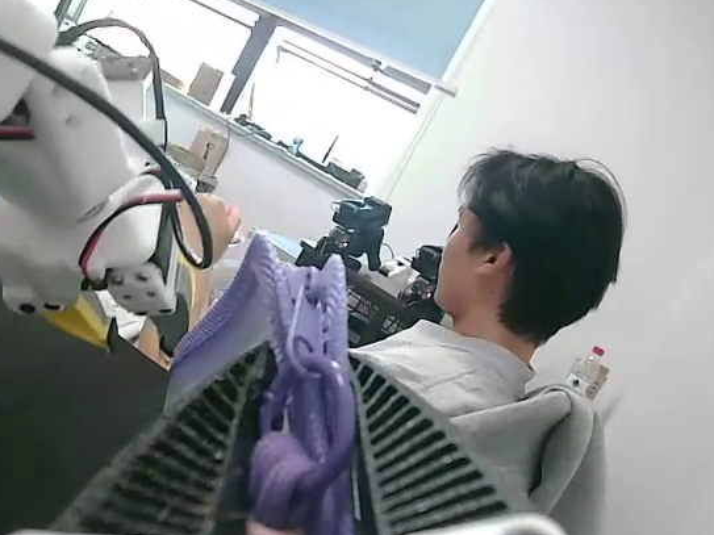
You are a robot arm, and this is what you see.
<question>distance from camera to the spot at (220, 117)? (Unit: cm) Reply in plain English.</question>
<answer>In camera coordinates, the spot at (220, 117) has a depth of 321.6 cm.</answer>
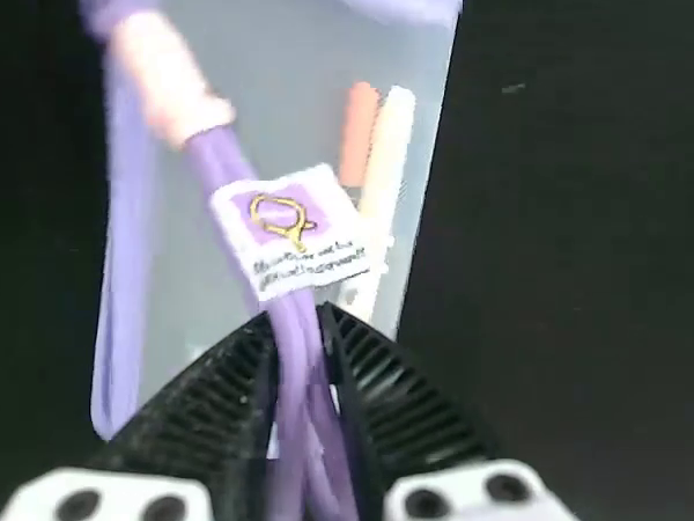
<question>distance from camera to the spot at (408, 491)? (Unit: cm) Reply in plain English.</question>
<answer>In camera coordinates, the spot at (408, 491) has a depth of 7.8 cm.</answer>
